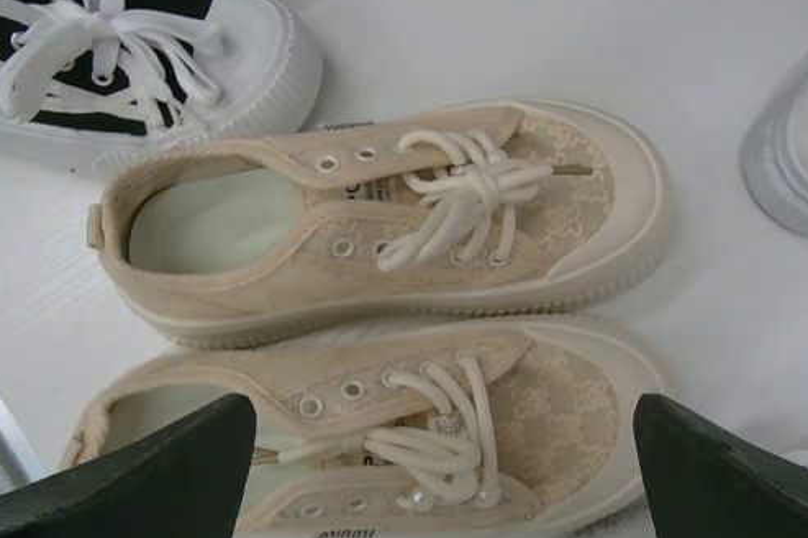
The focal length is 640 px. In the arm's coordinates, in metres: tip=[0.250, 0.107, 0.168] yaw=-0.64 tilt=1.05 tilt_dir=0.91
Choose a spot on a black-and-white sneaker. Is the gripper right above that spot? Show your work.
Black-and-white sneaker: at (86, 63)
Going straight down, the gripper lands at: (438, 424)
Offset right in the image ~ -0.150 m
Offset up in the image ~ 0.151 m
Image right, in the arm's axes = (cos(yaw), sin(yaw)) = (cos(-0.64), sin(-0.64)) = (0.802, -0.597)
Image up, in the arm's axes = (-sin(yaw), cos(yaw)) = (0.597, 0.802)
Move = offset right * image right + offset up * image up = -0.150 * (0.802, -0.597) + 0.151 * (0.597, 0.802) = (-0.030, 0.211) m
Goal = tip + move = (0.250, 0.107) + (-0.030, 0.211) = (0.220, 0.318) m
Length of the move = sqrt((-0.030)**2 + 0.211**2) = 0.213 m
Lined up (within 0.02 m)? 0.213 >= 0.02, so no
